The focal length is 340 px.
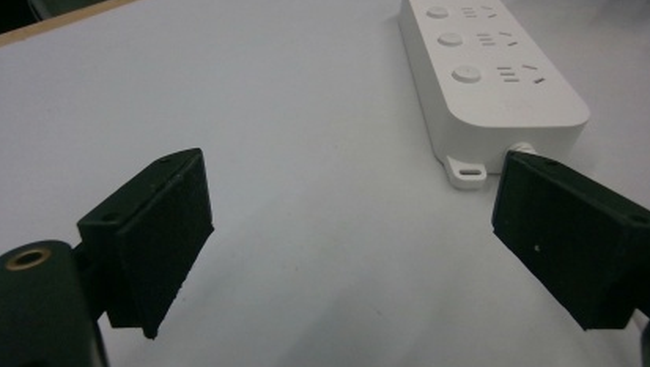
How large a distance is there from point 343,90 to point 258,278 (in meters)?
0.15

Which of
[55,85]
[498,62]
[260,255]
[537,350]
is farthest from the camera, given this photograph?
[55,85]

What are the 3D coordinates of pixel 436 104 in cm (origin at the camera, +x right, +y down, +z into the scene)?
(6.2, -4.4, 18.9)

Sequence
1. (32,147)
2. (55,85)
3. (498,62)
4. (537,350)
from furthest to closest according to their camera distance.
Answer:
(55,85) > (32,147) > (498,62) > (537,350)

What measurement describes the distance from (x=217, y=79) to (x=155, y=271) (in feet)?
0.73

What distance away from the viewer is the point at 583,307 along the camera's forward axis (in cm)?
6.8

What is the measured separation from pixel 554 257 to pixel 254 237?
0.12 m

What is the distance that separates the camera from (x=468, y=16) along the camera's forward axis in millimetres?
243

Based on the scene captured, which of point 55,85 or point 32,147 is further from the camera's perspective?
point 55,85

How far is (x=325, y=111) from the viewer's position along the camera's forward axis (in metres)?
0.23

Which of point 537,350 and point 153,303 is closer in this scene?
point 153,303

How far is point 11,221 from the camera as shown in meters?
0.18

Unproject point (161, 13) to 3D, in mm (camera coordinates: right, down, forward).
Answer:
(-183, -190, 381)

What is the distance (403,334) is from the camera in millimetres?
127

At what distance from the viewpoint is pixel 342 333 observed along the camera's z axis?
129 millimetres

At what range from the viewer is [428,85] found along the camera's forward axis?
0.682 ft

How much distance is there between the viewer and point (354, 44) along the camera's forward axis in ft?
0.95

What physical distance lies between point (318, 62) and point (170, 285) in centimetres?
23.1

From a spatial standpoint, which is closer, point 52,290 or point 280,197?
point 52,290

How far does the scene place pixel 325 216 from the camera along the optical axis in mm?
167

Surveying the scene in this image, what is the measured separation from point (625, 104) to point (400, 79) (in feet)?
0.46

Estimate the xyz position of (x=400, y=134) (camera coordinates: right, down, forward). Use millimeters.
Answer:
(45, -29, 206)
